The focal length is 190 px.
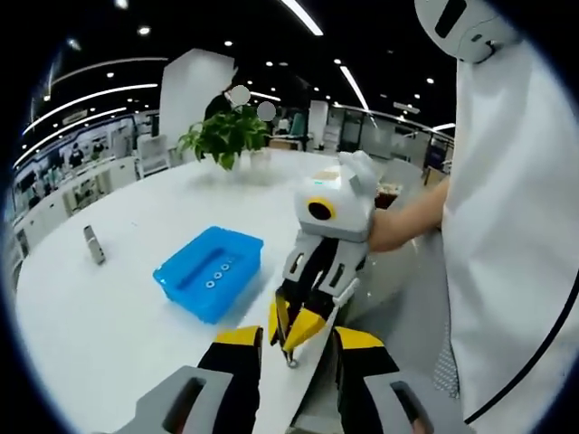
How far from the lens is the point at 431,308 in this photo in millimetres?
282

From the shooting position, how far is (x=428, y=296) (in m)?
0.31

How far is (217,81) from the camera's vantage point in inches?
88.77

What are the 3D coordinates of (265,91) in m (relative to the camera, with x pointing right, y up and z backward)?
(-0.913, 3.846, -3.943)

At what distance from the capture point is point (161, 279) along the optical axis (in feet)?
0.72

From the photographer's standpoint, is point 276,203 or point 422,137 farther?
point 422,137

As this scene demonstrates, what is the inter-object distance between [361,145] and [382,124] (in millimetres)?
957

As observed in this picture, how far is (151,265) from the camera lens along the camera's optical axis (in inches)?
11.86

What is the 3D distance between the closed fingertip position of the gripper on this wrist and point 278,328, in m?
0.06

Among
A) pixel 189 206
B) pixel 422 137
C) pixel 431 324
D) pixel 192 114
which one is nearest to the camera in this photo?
pixel 431 324

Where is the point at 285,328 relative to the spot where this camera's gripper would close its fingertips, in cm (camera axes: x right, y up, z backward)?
(-1.7, -2.9, -5.0)

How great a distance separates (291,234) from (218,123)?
549mm

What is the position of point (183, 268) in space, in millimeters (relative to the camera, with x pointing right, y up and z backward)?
(-204, -56, -285)

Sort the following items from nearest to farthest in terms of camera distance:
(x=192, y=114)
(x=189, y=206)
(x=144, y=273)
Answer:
(x=144, y=273) < (x=189, y=206) < (x=192, y=114)

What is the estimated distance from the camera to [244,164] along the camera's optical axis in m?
1.06

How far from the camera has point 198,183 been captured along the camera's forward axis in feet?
2.35

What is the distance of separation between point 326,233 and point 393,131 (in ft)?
19.58

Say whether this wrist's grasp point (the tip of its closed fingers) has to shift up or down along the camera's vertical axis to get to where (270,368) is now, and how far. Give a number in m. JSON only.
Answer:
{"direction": "down", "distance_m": 0.105}

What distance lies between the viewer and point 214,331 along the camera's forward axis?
0.22 meters

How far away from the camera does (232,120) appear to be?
61.4 centimetres

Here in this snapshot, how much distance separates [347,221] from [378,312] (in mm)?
199

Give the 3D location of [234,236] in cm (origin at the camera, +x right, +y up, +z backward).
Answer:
(-12.3, -0.1, -34.5)

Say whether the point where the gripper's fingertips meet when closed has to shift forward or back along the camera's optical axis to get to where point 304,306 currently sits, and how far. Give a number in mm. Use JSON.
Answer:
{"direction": "forward", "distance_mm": 53}

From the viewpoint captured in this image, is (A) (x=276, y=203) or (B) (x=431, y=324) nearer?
(B) (x=431, y=324)

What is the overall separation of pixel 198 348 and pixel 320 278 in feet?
0.62

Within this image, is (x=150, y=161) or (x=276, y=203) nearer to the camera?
(x=276, y=203)

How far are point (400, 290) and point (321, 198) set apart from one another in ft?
0.91
